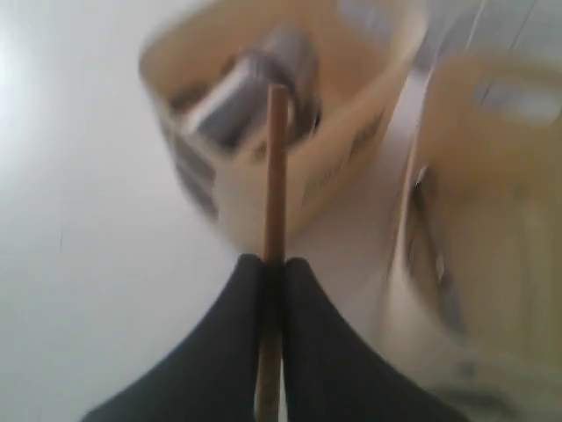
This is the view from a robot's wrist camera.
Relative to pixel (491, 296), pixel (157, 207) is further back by 10.3 cm.
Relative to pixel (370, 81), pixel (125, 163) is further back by 10.4 cm.
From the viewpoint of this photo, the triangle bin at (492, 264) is 45.6 cm away.
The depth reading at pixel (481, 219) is 47.9 cm.
